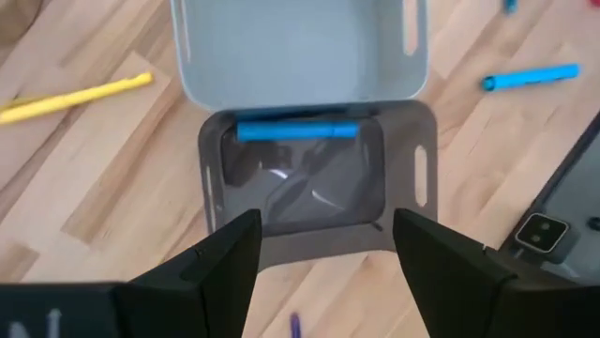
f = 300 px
Q: if the hand moves 5 inches straight ahead, does it still fall short of the blue marker at (545, 75)
Reply YES or NO.
A: YES
Q: how much to nudge the hand left or right for the grey tray at (274, 53)
[inches] Reply in plain English.
A: Roughly 1.5 inches to the left.
Q: What move in the plane perpendicular to the gripper's axis makes the tool tip face the blue marker at (545, 75) head-on in inches? Reply in plain English.
A: Move 10.8 inches to the right and 1.6 inches up to align with the blue marker at (545, 75).
Q: From the camera's perspective on the wrist, up or down to point at the yellow marker at (28, 109)? Reply in plain English.
A: Direction: up.
Q: left or right of the jaws: the yellow marker at (28, 109)
Reply in plain English.
A: Left, I think.
Q: vertical offset of the grey tray at (274, 53) from the tool axis in the gripper's frame in inches? Reply in plain English.
A: Offset is 2.5 inches up.
Q: How much more forward travel do the fingers need to be level with the grey tray at (274, 53) in inches? Reply in plain English.
A: 8.8 inches in the pointing direction.
